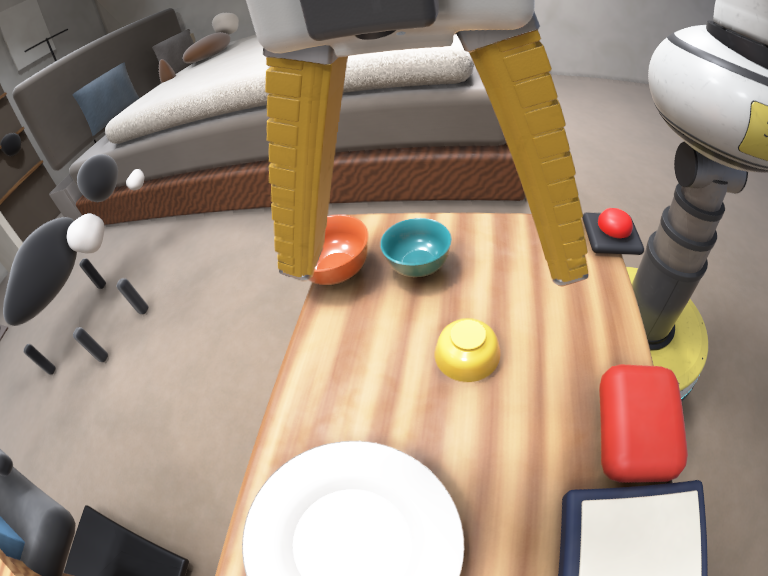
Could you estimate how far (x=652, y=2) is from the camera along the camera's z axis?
2159 mm

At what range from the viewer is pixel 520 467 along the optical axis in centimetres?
29.1

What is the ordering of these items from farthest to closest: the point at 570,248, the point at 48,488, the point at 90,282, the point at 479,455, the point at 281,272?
the point at 90,282 → the point at 48,488 → the point at 479,455 → the point at 281,272 → the point at 570,248

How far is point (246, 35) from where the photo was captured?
312.0 centimetres

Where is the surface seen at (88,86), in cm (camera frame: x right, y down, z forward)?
(-207.1, -141.2, 191.3)

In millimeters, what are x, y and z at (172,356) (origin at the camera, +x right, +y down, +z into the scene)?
(-888, 288, 1453)

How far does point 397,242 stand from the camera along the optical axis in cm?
47.6

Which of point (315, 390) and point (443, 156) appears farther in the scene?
point (443, 156)

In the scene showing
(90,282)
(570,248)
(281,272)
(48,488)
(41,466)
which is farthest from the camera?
(90,282)

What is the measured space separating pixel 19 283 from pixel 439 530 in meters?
1.849

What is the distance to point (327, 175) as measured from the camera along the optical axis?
0.170m

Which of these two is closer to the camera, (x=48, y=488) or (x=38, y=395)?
(x=48, y=488)

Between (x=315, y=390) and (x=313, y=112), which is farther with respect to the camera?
(x=315, y=390)

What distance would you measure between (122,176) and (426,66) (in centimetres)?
199.5

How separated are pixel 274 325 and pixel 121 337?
33.56 inches

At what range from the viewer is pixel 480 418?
32.9 centimetres

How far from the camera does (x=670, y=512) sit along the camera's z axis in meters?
0.209

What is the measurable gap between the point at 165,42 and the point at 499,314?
12.002 ft

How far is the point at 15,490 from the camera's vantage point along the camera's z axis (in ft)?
1.664

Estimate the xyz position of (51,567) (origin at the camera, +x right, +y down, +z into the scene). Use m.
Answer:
(-0.663, 0.557, 0.423)

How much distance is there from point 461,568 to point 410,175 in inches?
66.42

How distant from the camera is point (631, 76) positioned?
9.029 feet

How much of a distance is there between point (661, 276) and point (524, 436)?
0.664 meters
